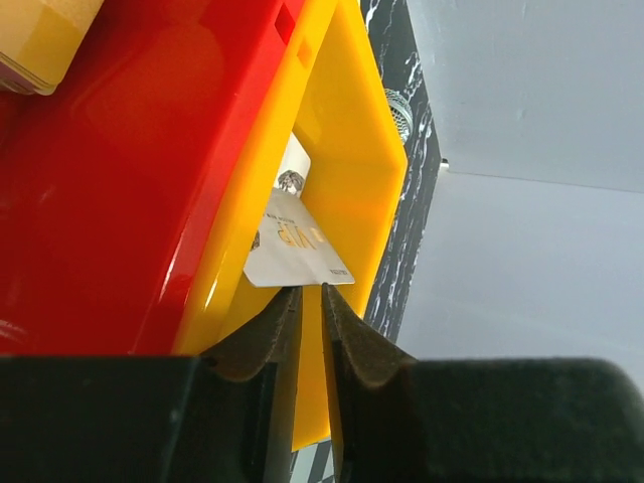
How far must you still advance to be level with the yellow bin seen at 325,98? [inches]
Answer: 2.4 inches
